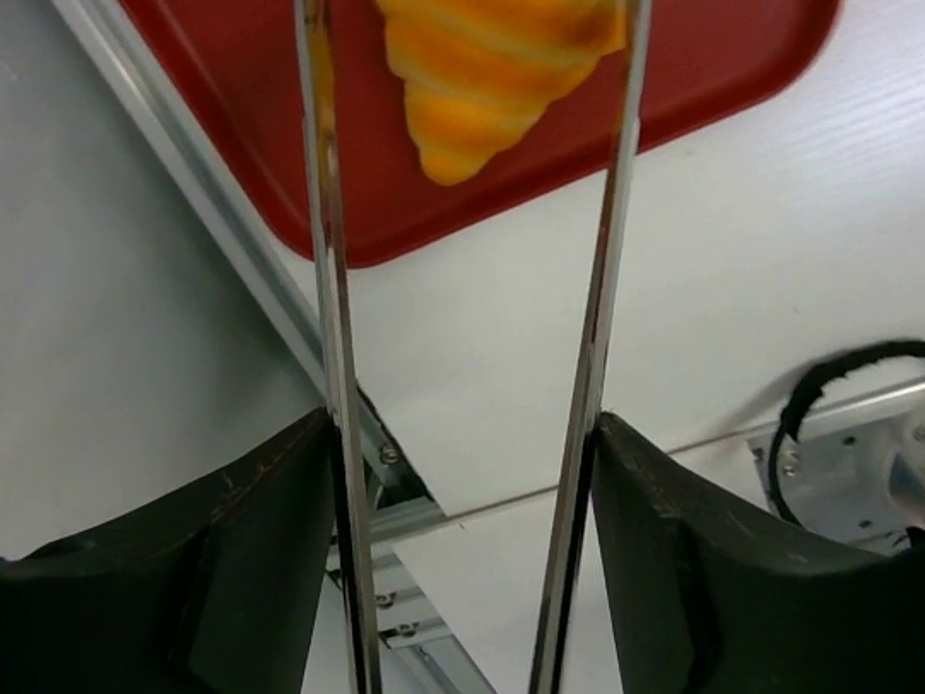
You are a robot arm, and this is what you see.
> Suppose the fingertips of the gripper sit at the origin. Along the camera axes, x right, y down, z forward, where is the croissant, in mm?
[8, -110, 39]
